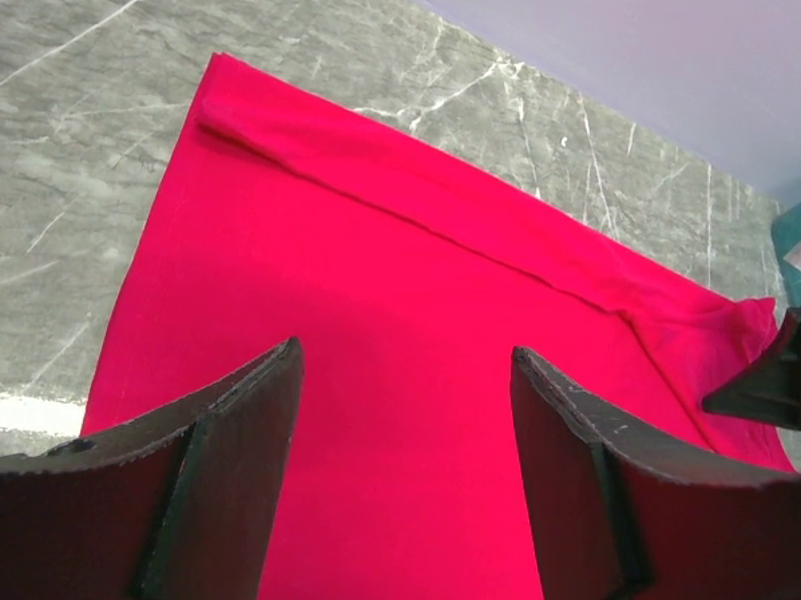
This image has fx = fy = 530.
Checking alignment with the hemmed red cloth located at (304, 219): does the arm go left or right? left
How far in the gripper's pointing direction does the hemmed red cloth lie beyond the fingertips, in mm? 197
